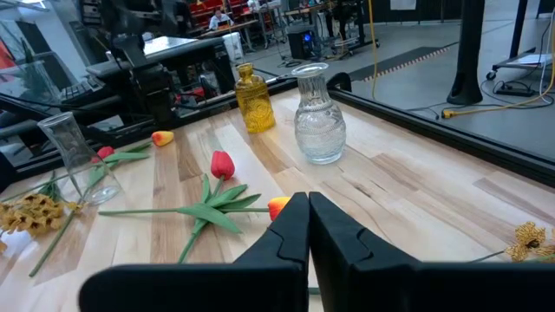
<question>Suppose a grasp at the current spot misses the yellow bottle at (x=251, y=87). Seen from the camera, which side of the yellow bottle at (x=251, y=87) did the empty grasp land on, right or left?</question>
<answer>right</answer>
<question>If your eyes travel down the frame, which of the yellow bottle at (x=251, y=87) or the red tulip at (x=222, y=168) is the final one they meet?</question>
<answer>the red tulip</answer>
